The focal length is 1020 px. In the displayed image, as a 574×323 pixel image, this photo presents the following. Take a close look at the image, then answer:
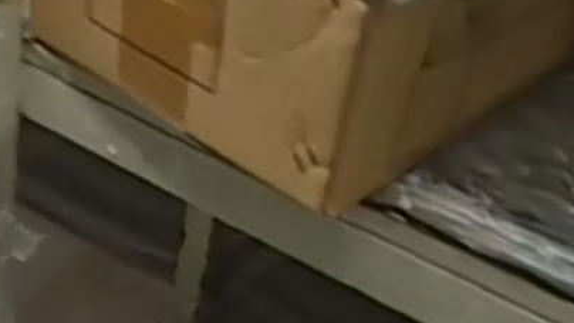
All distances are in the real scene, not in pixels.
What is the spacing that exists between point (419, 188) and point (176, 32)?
15.9cm

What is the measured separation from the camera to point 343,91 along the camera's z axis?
19.03 inches

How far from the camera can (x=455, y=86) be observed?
1.848 ft

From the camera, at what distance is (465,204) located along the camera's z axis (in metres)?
0.562

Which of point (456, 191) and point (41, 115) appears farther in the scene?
point (41, 115)

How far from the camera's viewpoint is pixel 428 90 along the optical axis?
1.763ft

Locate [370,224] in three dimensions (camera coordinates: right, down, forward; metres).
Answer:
(0.045, 0.034, 0.557)

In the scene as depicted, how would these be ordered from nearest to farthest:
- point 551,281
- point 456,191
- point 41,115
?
point 551,281
point 456,191
point 41,115

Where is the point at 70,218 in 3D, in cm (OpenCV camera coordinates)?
(-23.4, 6.1, 109.8)

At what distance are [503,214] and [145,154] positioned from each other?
0.709 feet

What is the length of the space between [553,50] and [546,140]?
83 millimetres

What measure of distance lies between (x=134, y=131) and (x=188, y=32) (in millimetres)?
111

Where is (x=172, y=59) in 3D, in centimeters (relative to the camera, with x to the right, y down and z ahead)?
(-6.1, -5.5, 54.1)

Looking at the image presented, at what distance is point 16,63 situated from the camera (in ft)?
2.084

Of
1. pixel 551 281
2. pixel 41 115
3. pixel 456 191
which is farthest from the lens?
pixel 41 115

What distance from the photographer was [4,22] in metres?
0.606

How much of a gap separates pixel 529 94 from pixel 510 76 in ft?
0.217

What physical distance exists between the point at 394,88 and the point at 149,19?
0.137 metres

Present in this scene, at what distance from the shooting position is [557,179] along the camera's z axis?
23.58 inches

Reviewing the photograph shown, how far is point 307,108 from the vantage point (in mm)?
497

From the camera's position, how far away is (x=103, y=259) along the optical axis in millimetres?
1093

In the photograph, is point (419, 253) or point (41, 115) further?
point (41, 115)

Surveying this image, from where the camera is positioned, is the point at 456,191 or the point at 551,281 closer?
the point at 551,281
